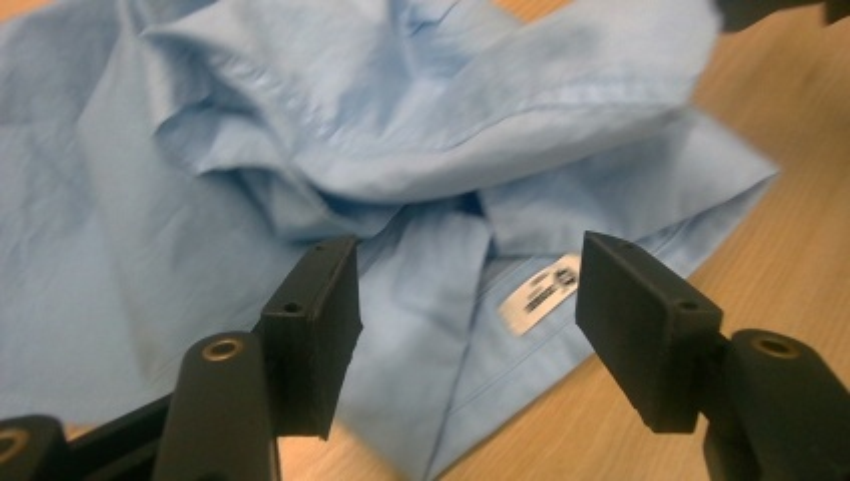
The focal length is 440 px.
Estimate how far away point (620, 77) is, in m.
0.104
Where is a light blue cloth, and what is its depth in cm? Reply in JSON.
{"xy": [231, 129], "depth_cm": 13.1}
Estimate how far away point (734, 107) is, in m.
0.201
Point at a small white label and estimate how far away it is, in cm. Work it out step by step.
Pixel: (550, 285)
Opposite edges: (532, 279), (554, 305)
Size in pixels = √((554 − 532)² + (305 − 279)²) = 34 px
Actual size ≈ 1.1 cm
Distance from the camera = focal length × actual size ÷ size in pixels = 440 × 1.1 ÷ 34 = 14.2 cm
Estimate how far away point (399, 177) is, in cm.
11.8
